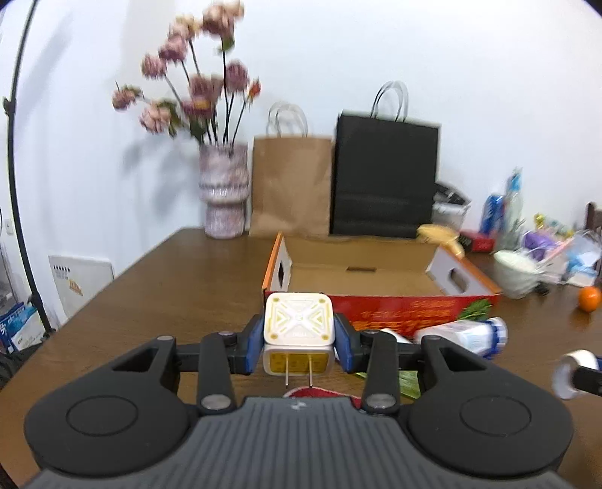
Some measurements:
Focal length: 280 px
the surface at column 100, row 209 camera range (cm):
81.0
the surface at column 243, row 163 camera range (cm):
67.1
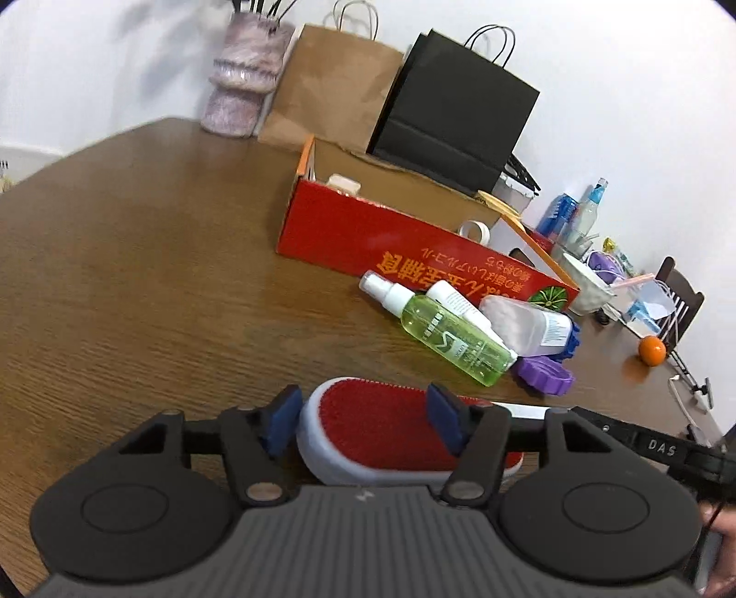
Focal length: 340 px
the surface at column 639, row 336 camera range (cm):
63.7
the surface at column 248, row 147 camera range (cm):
51.9
